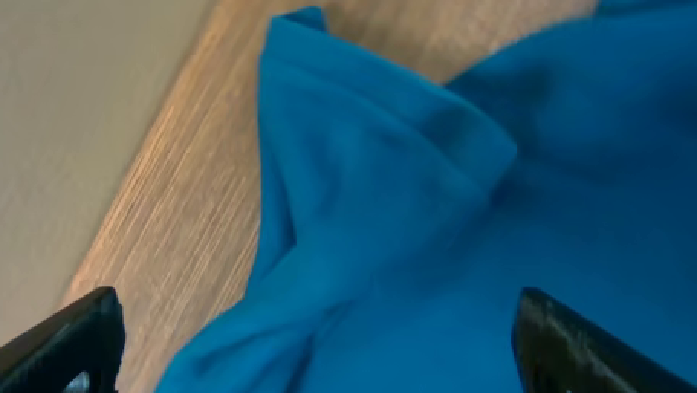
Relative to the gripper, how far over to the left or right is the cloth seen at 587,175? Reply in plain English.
To be in line with the cloth seen at 587,175, the fingertips should slide 3.6 inches right.

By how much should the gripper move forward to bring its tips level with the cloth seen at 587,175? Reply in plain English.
Moving straight along its axis, the tool tip reaches the level of the cloth seen at 587,175 after 3.0 inches.

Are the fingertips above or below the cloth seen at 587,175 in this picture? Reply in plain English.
In the picture, the fingertips are below the cloth seen at 587,175.

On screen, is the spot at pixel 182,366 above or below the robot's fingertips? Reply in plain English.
The spot at pixel 182,366 appears below the robot's fingertips in the camera image.

